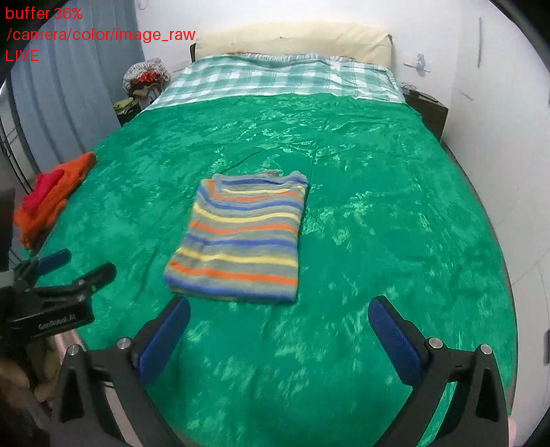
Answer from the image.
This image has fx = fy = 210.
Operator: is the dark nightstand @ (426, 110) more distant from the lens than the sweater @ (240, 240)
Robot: Yes.
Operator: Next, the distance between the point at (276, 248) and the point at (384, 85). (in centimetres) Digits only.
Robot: 131.9
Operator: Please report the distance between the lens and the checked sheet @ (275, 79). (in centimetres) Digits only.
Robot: 101.7
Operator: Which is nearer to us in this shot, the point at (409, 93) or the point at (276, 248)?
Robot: point at (276, 248)
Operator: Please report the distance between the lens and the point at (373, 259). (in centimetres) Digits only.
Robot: 27.9
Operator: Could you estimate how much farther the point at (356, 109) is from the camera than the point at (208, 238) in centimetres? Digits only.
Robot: 37.5
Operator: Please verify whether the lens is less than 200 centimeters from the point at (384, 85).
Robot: Yes.
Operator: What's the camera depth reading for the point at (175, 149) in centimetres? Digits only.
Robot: 56.3
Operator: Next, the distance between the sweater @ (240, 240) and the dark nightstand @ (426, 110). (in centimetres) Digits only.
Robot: 159.3
